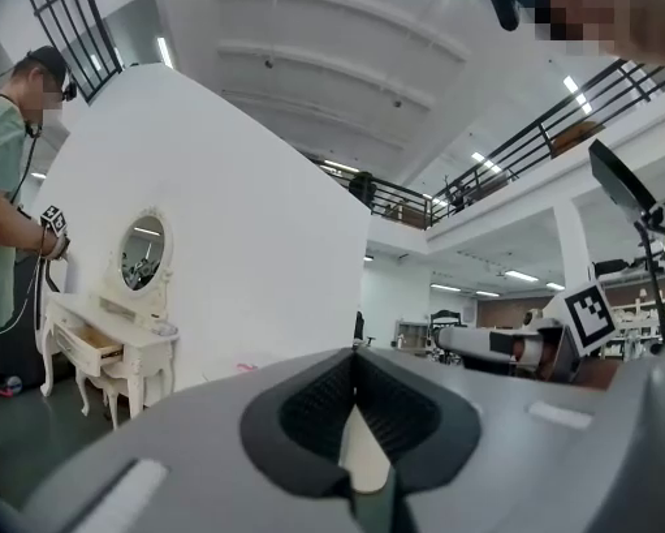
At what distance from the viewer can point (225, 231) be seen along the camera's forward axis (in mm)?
1374

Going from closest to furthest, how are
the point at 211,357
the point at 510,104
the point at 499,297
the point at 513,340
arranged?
1. the point at 513,340
2. the point at 211,357
3. the point at 510,104
4. the point at 499,297

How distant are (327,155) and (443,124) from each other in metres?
3.624

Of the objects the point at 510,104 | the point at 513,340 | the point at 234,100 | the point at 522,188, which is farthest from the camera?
the point at 234,100

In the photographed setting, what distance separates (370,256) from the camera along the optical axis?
438.7 cm

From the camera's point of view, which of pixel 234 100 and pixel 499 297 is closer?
pixel 234 100

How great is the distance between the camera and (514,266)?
3.521 meters

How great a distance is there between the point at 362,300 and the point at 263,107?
18.716 ft

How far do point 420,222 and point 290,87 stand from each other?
460.8 centimetres

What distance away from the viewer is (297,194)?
1.527 m

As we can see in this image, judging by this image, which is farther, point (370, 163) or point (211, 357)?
point (370, 163)

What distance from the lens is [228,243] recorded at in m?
1.365

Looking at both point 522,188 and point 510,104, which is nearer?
point 522,188

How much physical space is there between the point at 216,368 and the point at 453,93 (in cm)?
578.2

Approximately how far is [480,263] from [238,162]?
15.707 ft

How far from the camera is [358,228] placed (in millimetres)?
1584

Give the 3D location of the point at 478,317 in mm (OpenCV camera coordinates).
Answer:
(5607, 2069, 6360)

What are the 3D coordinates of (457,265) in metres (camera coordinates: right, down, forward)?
(2.981, -0.006, 4.157)

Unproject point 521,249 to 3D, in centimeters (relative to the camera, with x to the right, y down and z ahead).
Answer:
(353.1, -28.0, 273.4)

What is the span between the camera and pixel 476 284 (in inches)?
215.08

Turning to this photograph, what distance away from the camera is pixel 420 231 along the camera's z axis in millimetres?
3438

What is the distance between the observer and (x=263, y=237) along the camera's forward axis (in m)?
1.421

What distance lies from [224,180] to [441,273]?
18.061 feet
